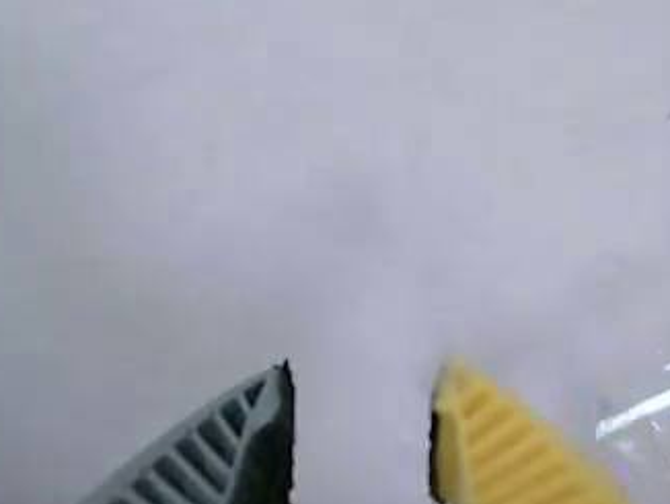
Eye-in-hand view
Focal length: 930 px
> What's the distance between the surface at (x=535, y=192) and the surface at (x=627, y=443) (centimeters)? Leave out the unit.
5.3
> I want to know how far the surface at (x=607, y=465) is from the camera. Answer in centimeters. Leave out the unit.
18.1
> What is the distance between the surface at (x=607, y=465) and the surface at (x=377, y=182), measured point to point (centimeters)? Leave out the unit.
7.2
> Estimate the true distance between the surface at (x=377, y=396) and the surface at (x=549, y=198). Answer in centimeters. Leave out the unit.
5.5
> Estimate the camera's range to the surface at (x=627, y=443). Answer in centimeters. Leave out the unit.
17.9
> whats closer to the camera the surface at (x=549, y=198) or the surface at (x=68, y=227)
surface at (x=549, y=198)
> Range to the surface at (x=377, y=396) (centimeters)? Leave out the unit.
19.2
